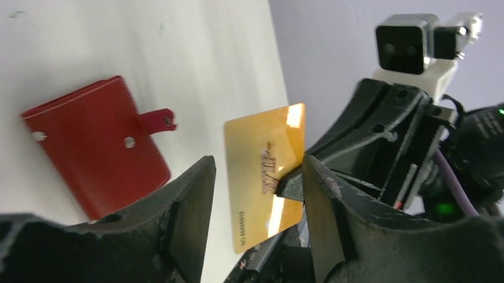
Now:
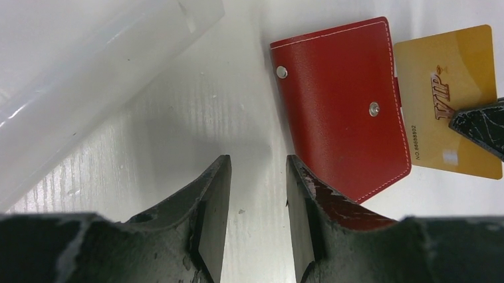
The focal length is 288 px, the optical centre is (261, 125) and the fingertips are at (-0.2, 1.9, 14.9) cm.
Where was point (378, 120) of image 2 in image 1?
[135, 149]
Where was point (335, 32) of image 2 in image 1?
[79, 95]
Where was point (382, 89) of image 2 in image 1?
[132, 126]
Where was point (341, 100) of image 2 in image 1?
[99, 144]
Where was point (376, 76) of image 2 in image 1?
[124, 118]
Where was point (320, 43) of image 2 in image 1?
[68, 107]
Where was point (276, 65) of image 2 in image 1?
[31, 131]
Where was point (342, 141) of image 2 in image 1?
[110, 173]
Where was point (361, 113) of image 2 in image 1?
[118, 149]
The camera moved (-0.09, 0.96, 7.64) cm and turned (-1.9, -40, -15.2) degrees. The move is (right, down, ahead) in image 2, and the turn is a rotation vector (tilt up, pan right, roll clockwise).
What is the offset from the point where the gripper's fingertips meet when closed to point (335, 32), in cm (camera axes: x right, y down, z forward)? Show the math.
In image 1: (79, 95)
Lens distortion: small
Corrected for the turn = (79, 95) rotated by (1.9, 40, 15.2) degrees = (311, 75)
Parallax in y = 75 - 32 = 43 px
Pixels from centre = 75 - 125 = -50 px
Depth = (focal length * move down - pixels from centre * move ahead) / parallax = (288 * 0.96 - (-50) * 7.64) / 43 = (276.48 - (-382)) / 43 = 658.48 / 43 = 15.3 cm
Right of the camera = (x - centre x) * depth / focal length = (335 - 261) * 15.3 / 288 = 3.9 cm
Down from the camera = (y - centre y) * depth / focal length = (32 - 125) * 15.3 / 288 = -4.9 cm
Offset = (right, down, depth) - fingertips = (3.9, -4.9, 15.3) - (-0.2, 1.9, 14.9) = (4.1, -6.8, 0.4) cm
Is that point where the fingertips would close? no
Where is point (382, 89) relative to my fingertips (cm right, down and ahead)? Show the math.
In image 1: (132, 126)
Lens distortion: small, but the point shifts too little to triangulate reliably
Depth ~ 17.4 cm
Right of the camera = (x - centre x) * depth / focal length = (382 - 261) * 17.4 / 288 = 7.3 cm
Down from the camera = (y - centre y) * depth / focal length = (89 - 125) * 17.4 / 288 = -2.2 cm
Offset = (right, down, depth) - fingertips = (7.3, -2.2, 17.4) - (-0.2, 1.9, 14.9) = (7.5, -4.1, 2.5) cm
Is that point where the fingertips would close? no
